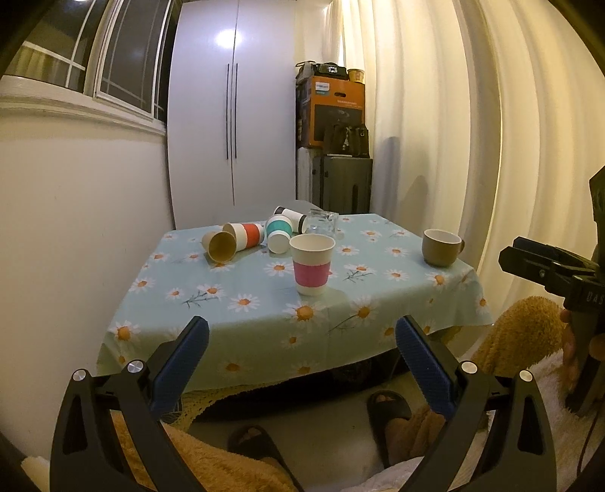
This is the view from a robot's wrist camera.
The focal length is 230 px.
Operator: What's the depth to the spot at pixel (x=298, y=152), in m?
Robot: 1.75 m.
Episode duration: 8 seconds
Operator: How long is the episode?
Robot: The episode is 8 seconds long.
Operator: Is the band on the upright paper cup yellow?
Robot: No, the band on the upright paper cup is pink.
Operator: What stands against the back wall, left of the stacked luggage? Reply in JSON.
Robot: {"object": "wardrobe"}
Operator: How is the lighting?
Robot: Indoor, warm and slightly dim
